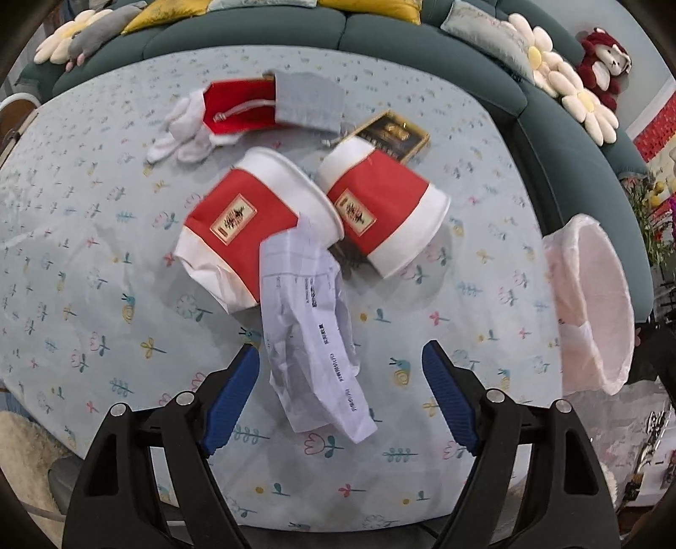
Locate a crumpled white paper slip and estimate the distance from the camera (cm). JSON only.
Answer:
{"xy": [313, 338], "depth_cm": 11.7}

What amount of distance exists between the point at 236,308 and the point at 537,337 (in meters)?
0.249

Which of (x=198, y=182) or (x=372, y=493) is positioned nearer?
(x=372, y=493)

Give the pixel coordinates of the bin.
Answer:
[592, 304]

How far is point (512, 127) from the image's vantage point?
691 millimetres

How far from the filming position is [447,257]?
196 mm

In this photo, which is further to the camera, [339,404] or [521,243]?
[521,243]

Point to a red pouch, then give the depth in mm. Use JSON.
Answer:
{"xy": [241, 106], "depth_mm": 178}

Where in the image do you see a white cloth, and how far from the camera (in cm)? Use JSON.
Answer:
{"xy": [186, 135], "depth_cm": 18.1}

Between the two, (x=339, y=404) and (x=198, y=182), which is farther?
(x=198, y=182)

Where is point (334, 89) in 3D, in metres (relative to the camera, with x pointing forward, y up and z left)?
(0.209, 0.182, 0.004)

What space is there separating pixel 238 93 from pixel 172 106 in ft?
0.450

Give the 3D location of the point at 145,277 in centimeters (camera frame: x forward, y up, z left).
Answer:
(14.8, -0.2, 13.8)

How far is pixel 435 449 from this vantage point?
0.140m

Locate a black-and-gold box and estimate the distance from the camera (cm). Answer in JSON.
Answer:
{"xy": [391, 135], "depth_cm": 22.1}

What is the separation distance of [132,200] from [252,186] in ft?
0.435

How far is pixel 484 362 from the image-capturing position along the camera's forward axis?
169 millimetres

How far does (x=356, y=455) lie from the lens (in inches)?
5.24

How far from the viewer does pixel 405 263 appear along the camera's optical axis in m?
0.158

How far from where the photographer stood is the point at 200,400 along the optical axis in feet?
0.230

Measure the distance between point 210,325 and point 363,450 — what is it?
0.124 meters

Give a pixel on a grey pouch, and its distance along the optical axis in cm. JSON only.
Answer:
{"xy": [309, 99], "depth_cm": 19.1}

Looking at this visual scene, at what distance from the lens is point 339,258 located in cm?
17.9
